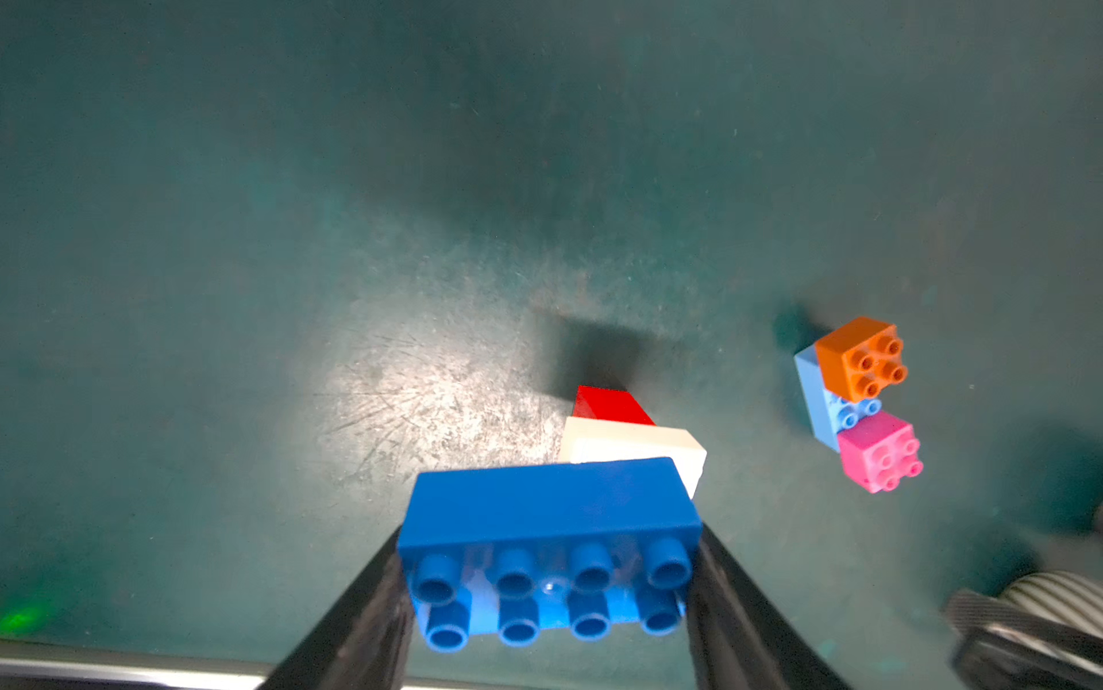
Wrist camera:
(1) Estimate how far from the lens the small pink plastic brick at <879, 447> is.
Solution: ~21.0 centimetres
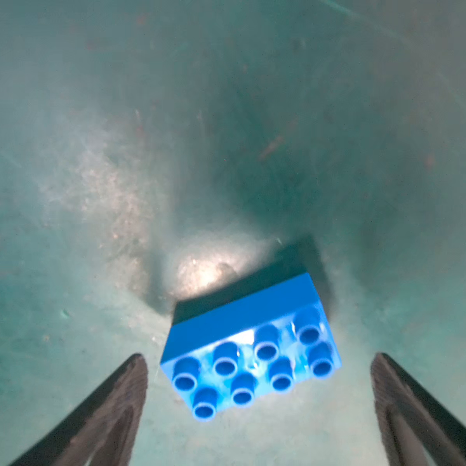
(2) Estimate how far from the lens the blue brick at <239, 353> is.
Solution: ~9.4 centimetres
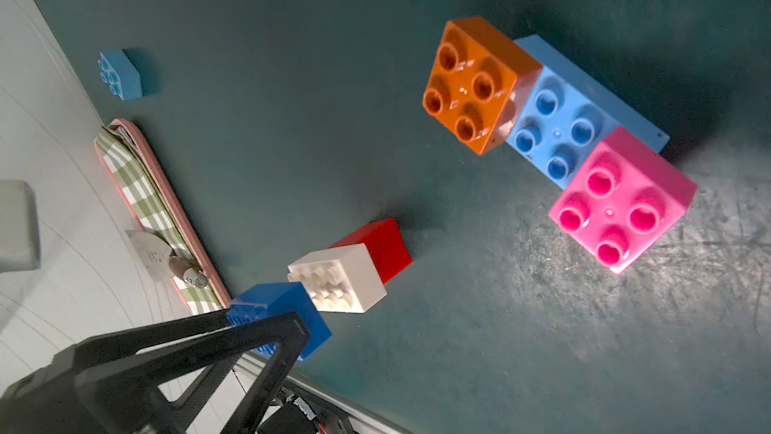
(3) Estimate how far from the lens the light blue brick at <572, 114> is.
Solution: ~14.1 centimetres
